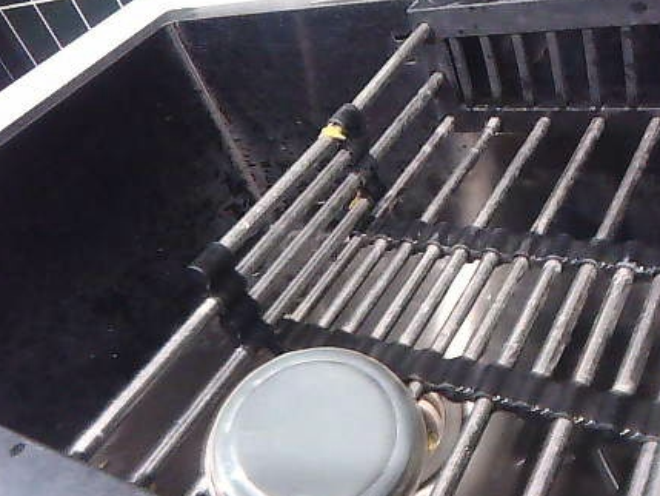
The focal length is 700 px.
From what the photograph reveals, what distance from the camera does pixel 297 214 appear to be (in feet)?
1.110

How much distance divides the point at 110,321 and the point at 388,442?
1.096ft

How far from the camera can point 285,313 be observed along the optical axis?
34.3 cm

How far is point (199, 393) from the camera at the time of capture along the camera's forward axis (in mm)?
323

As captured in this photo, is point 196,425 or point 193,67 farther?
point 193,67

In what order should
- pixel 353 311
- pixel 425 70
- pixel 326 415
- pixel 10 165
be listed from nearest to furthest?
pixel 326 415, pixel 353 311, pixel 425 70, pixel 10 165

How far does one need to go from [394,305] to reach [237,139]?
1.075 feet

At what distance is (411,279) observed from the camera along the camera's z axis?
13.32 inches

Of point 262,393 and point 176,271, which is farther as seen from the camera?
point 176,271

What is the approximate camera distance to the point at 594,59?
0.366 metres

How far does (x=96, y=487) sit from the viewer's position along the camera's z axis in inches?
8.10

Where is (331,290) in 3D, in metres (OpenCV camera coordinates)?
(0.001, 0.021, 0.351)

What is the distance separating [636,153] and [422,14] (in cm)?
14.7

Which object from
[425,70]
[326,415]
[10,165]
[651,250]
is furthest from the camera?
[10,165]

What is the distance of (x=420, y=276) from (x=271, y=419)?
0.356ft

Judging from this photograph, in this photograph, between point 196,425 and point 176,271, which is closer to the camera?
point 196,425

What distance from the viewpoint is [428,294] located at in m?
0.327

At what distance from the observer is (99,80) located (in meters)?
0.527

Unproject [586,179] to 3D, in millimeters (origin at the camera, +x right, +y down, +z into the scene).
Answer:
(135, -36, 359)

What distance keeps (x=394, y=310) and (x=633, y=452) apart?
126 millimetres

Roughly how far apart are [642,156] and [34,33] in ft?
2.737

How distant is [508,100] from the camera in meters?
0.416

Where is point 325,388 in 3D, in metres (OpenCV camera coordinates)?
(-0.002, 0.056, 0.278)
